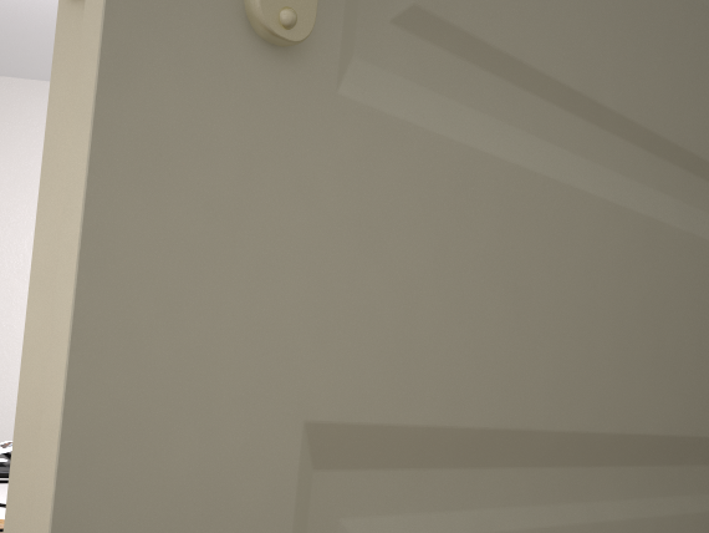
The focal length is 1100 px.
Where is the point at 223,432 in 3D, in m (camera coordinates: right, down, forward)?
(-0.05, 0.06, 0.38)

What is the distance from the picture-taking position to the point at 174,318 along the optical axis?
36cm

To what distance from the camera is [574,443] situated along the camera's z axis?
0.59 m

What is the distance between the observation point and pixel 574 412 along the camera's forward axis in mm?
577

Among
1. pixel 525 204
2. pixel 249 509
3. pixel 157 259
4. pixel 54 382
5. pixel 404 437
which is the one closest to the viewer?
pixel 54 382

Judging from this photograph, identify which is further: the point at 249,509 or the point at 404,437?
the point at 404,437

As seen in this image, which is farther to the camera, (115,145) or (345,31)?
(345,31)

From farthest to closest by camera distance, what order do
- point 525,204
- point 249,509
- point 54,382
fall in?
point 525,204 > point 249,509 > point 54,382

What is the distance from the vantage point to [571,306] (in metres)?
0.57

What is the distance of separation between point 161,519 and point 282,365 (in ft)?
0.25

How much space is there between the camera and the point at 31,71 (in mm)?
9282

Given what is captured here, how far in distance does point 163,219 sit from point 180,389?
0.18 feet

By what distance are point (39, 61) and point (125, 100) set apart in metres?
9.09

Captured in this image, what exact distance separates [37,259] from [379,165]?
15cm

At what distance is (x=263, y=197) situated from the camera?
0.39m

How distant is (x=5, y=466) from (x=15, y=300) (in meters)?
5.13

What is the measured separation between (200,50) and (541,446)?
292 mm

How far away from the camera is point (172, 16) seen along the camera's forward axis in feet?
1.16

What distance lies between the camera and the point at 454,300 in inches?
19.2

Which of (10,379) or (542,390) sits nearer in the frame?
(542,390)

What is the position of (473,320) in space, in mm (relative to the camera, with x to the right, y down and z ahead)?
(53, 25, 499)

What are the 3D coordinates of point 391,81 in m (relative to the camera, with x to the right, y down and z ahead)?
(0.01, -0.08, 0.46)

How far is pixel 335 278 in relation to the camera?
42cm
